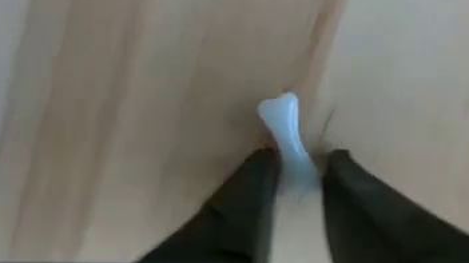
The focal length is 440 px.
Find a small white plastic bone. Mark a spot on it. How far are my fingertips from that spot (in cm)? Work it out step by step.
Where the fingertips would meet: pixel (304, 178), depth ~ 10.9 cm
Small white plastic bone: pixel (275, 110), depth ~ 8.7 cm
Ahead = object depth - fingertip depth = 8.7 - 10.9 = -2.2 cm
Right of the fingertips ~ -0.8 cm
Down from the fingertips ~ -1.7 cm
Straight-line distance = sqrt(ahead**2 + right**2 + down**2) = sqrt((-2.2)**2 + (-0.8)**2 + (-1.7)**2) = 2.9 cm
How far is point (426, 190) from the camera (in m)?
0.097
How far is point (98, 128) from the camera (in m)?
0.086
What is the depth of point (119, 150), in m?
0.087
